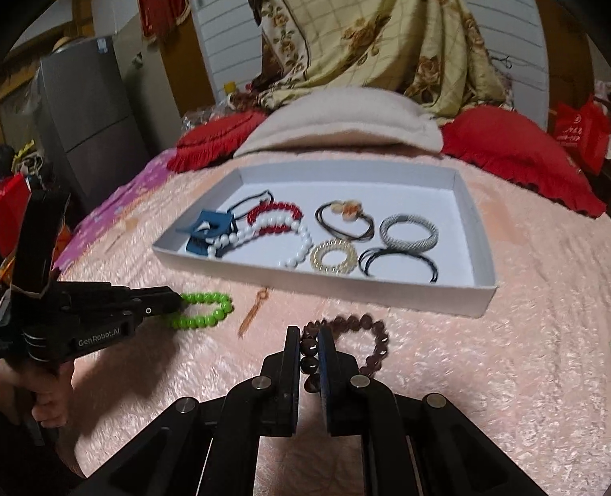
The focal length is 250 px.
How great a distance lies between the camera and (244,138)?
53.9 cm

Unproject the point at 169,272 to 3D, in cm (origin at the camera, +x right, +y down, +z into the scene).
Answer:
(-15.7, 2.5, 25.4)

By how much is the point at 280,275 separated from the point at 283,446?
122 mm

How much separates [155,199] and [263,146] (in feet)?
0.90

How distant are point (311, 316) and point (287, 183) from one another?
0.24 metres

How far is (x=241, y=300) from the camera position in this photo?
203 mm

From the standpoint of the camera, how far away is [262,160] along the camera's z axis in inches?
18.56

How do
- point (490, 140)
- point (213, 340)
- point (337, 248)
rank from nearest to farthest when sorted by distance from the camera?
1. point (213, 340)
2. point (337, 248)
3. point (490, 140)

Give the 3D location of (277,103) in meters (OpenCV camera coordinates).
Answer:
(-0.103, -0.563, 0.834)

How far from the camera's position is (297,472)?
92mm

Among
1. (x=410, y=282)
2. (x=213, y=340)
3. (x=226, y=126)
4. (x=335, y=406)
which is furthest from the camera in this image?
(x=226, y=126)

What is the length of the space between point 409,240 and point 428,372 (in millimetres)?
129

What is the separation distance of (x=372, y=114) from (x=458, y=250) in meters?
0.30

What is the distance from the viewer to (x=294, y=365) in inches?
3.18

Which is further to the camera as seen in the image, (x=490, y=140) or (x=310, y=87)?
(x=310, y=87)

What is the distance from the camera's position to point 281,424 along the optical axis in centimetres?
5.6

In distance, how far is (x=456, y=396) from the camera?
108 mm

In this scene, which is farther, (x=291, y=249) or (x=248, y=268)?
(x=291, y=249)

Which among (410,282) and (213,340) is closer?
(410,282)

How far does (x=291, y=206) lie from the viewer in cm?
29.0

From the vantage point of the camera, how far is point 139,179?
0.72 m

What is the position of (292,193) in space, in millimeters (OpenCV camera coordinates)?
(-17, -75, 336)

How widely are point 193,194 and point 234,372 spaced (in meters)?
0.34
